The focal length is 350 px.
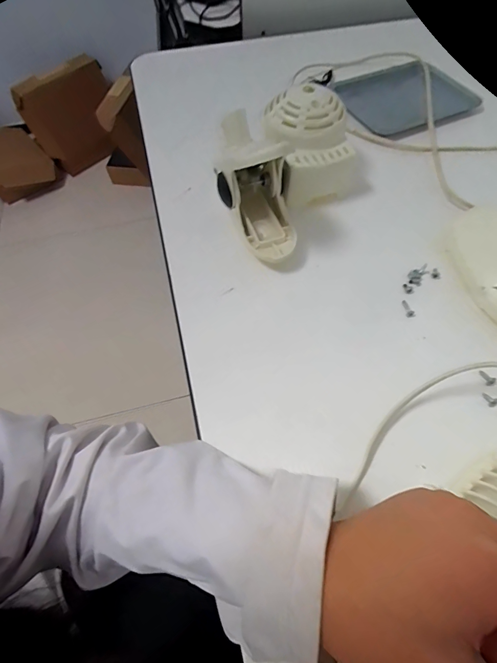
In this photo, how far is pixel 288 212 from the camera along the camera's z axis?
13.55 inches

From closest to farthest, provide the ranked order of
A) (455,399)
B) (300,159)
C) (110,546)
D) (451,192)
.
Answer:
(110,546)
(455,399)
(300,159)
(451,192)

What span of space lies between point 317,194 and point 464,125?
0.246 metres

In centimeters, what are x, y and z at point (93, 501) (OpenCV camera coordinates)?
(-9.4, 10.4, 21.1)

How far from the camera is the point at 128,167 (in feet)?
4.396

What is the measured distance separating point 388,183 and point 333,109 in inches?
3.87

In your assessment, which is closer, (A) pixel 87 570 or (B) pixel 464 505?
(B) pixel 464 505

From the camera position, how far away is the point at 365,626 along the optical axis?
0.134 m

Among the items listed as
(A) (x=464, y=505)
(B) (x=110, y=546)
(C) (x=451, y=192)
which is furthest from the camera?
(C) (x=451, y=192)

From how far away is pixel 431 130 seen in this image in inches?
16.82

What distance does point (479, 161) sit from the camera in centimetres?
41.1

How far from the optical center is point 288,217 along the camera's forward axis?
0.342 metres

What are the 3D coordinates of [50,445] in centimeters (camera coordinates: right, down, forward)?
(-13.0, 7.5, 22.8)

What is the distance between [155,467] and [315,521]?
0.339 ft

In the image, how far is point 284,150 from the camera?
26.5 cm

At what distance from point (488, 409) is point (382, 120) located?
0.372 meters

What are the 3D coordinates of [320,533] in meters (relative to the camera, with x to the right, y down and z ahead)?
(0.033, 0.094, 0.161)

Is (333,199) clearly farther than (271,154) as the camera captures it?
Yes

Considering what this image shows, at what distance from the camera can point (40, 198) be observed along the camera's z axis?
55.33 inches

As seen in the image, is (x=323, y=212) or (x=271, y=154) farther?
(x=323, y=212)

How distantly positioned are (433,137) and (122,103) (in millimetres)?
1134

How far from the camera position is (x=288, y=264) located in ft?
1.090

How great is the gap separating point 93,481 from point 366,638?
17.1cm
